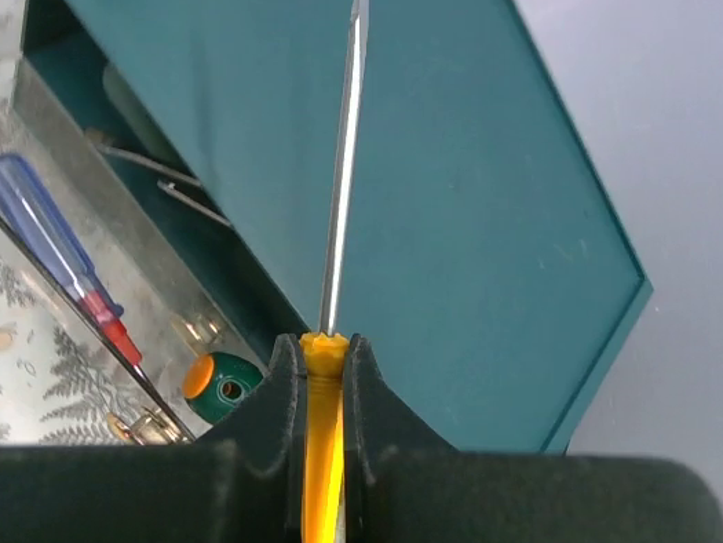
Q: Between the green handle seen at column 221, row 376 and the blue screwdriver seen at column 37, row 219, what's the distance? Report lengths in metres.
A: 0.10
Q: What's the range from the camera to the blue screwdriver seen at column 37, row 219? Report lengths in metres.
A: 0.22
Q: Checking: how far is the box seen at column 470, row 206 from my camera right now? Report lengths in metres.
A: 0.29
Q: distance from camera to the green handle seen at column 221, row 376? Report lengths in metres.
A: 0.24
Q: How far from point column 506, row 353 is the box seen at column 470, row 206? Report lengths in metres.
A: 0.08
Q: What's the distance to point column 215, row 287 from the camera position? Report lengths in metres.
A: 0.28
